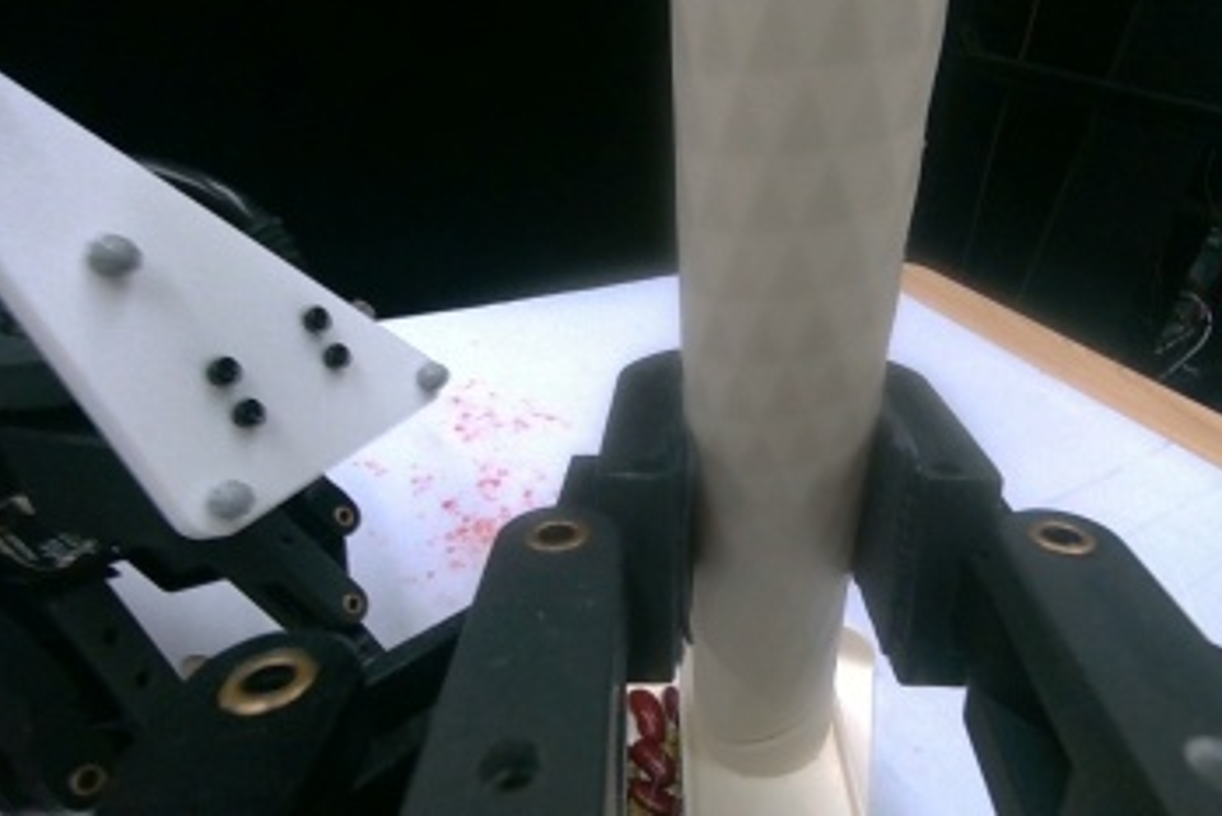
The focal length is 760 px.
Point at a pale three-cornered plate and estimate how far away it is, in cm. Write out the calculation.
Pixel: (169, 358)
Opposite edges: (81, 400), (207, 211)
Span in pixels = √((207 − 81)² + (400 − 211)²) = 227 px
True span ≈ 3.5 cm
Distance from the camera = focal length × true span ÷ span in pixels = 760 × 3.5 ÷ 227 = 11.7 cm
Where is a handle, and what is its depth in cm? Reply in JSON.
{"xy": [800, 239], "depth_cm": 7.0}
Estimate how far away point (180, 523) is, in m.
0.114
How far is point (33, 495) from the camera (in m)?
0.131
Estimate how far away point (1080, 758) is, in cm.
5.4
